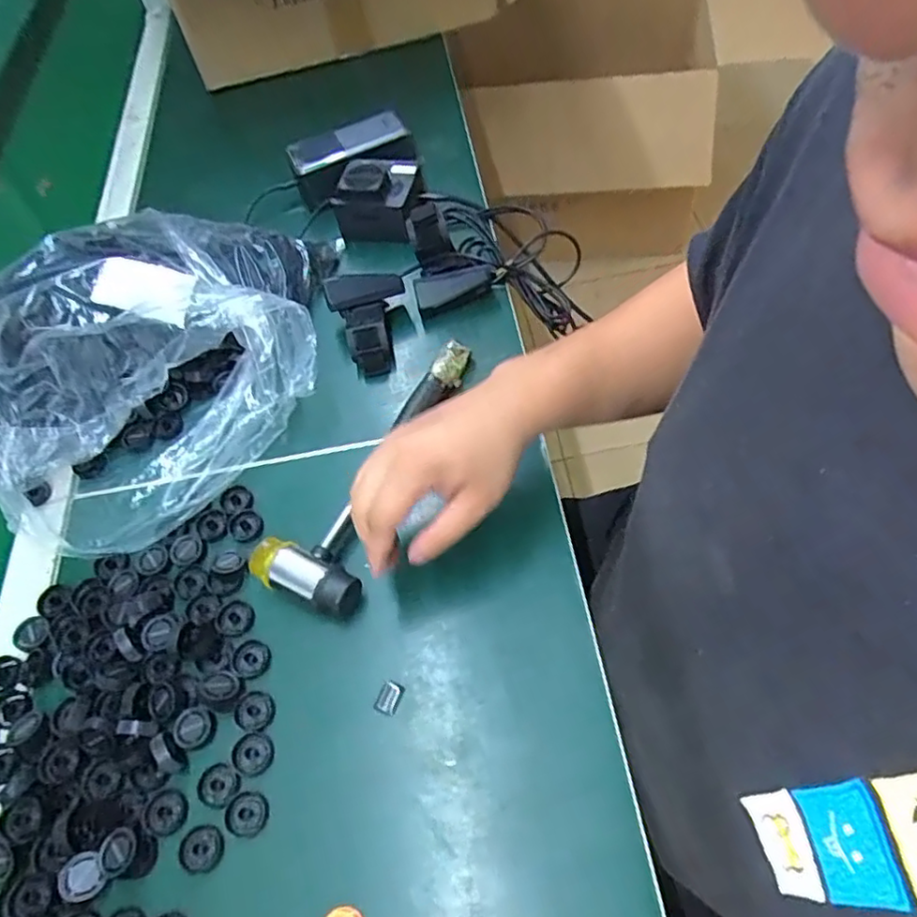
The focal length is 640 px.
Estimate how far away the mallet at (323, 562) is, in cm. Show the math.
Opposite edges: (471, 352), (256, 579)
True size: about 24.5 cm
Apparent size = sqrt((471 - 256)^2 + (579 - 352)^2) = 313 px
Distance = focal length * true size / apparent size = 640 * 24.5 / 313 = 50.1 cm
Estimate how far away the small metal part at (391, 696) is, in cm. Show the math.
Opposite edges: (396, 682), (382, 714)
True size: about 2.3 cm
Apparent size = sqrt((396 - 382)^2 + (714 - 682)^2) = 35 px
Distance = focal length * true size / apparent size = 640 * 2.3 / 35 = 42.1 cm
